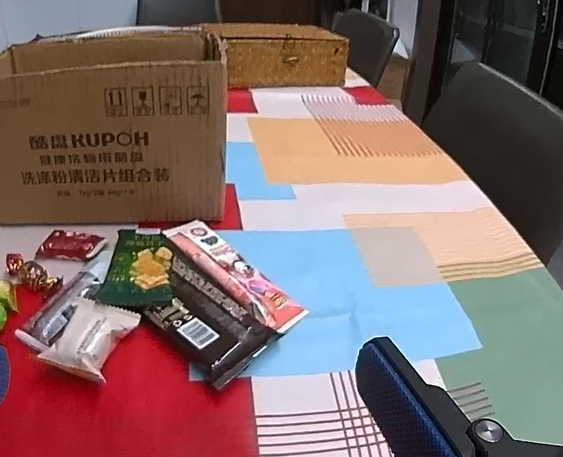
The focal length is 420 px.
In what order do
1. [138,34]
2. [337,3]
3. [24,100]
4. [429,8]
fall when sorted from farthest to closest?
[337,3], [429,8], [138,34], [24,100]

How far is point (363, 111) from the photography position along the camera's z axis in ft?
2.187

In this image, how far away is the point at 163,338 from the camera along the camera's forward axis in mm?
274

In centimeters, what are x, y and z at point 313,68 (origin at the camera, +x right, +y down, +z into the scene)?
(6.8, -28.9, 73.3)

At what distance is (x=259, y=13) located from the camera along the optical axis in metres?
2.415

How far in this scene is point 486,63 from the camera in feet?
5.173

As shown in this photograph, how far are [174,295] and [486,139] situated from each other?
0.565m

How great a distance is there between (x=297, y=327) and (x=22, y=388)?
193 mm

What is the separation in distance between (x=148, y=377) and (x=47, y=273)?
135 mm

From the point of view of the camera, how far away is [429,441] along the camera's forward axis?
7.6 cm

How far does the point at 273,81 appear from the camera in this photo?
72.0 centimetres

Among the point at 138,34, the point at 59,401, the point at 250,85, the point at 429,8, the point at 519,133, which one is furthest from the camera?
the point at 429,8

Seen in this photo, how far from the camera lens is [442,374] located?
27.6 centimetres

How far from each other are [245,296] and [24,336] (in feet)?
0.525

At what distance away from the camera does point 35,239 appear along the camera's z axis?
0.336 m

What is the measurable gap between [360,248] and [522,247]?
0.647ft

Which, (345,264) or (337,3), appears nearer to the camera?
(345,264)

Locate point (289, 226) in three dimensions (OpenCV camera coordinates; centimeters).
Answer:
(0.8, -0.2, 39.4)

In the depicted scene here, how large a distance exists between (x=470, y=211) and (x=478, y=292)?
0.135 m

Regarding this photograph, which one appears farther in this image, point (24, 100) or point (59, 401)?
point (24, 100)

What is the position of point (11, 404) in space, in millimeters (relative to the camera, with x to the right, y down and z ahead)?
(-161, 114, 207)

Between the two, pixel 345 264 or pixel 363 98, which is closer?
pixel 345 264

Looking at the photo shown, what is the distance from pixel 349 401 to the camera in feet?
0.829
